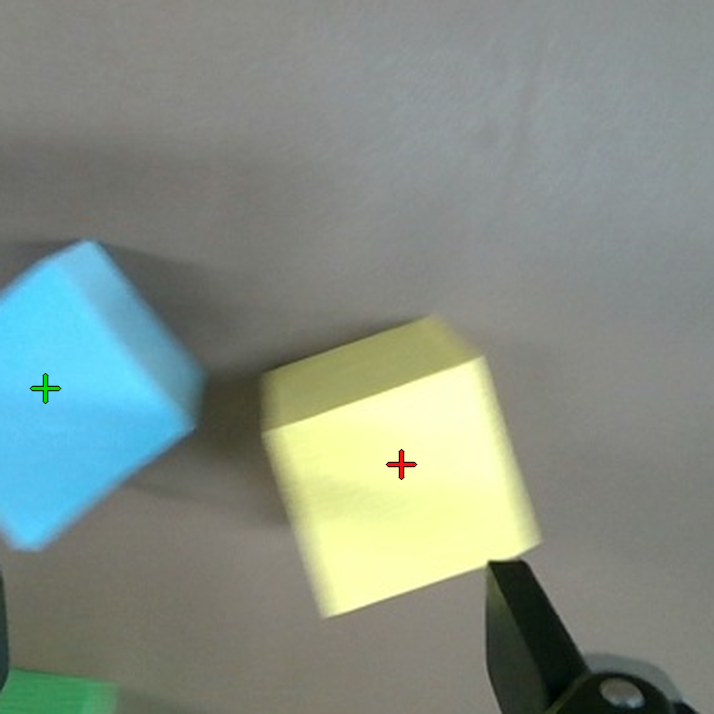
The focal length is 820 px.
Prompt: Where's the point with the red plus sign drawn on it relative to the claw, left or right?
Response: Easy: right.

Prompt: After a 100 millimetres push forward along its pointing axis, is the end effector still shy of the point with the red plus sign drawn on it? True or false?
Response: False.

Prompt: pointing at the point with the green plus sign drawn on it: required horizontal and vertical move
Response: 59 millimetres to the left and 23 millimetres up in the gripper's frame.

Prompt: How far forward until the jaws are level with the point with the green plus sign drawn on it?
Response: 65 millimetres more.

